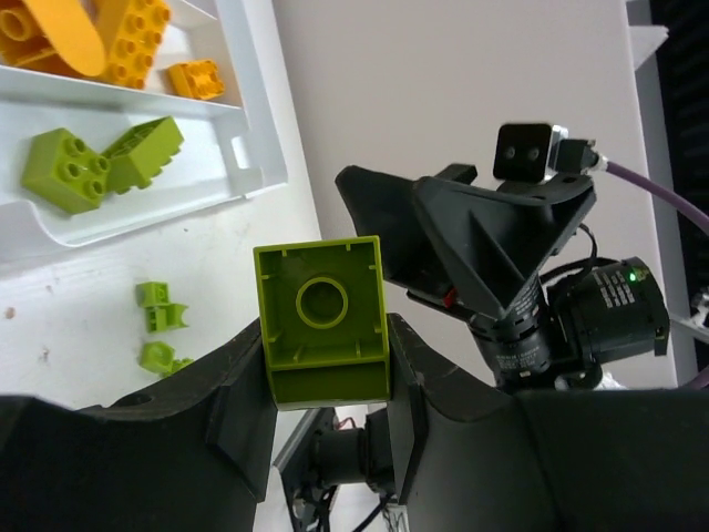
distant one of the surface at (85,321), the surface at (255,488): The surface at (85,321).
the surface at (602,229) distance to camera: 71.7 cm.
farther from viewpoint the surface at (630,246) vs the surface at (235,216): The surface at (630,246).
the surface at (141,308) camera distance: 28.5 cm.
camera-to-surface at (318,195) distance: 78.6 cm.
3D dist the surface at (318,195) to the surface at (630,246): 53.8 cm.
3D dist the surface at (602,229) to the surface at (255,488): 76.6 cm.
